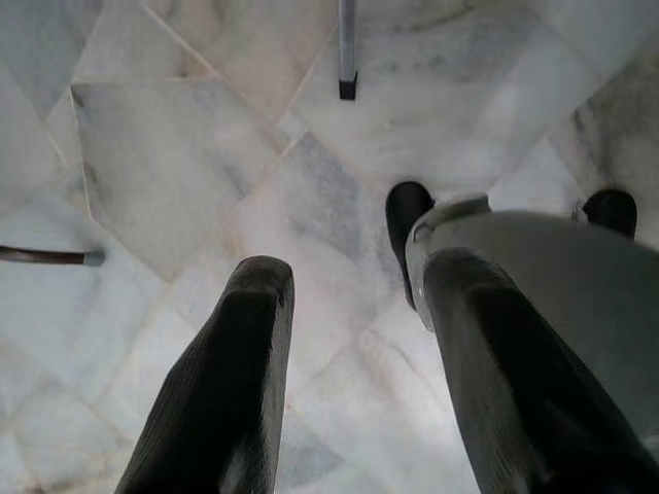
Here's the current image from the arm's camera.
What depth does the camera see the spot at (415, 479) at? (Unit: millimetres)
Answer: 680 mm.
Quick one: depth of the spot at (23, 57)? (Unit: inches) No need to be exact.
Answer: 25 in.
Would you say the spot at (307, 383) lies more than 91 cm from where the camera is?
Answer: No.
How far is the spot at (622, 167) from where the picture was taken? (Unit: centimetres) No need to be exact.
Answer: 57 cm.
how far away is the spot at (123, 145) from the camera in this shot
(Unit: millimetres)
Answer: 646 mm.
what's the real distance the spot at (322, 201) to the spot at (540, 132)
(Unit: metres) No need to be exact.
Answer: 0.32 m.
